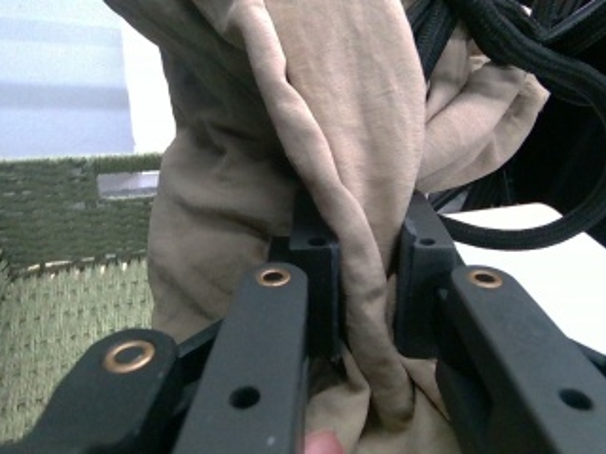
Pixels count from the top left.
camera depth of the basket at column 29, row 235: 374mm.
the cloth at column 366, row 284 depth: 88mm.
the surface at column 57, row 144 range from camera: 1638mm.
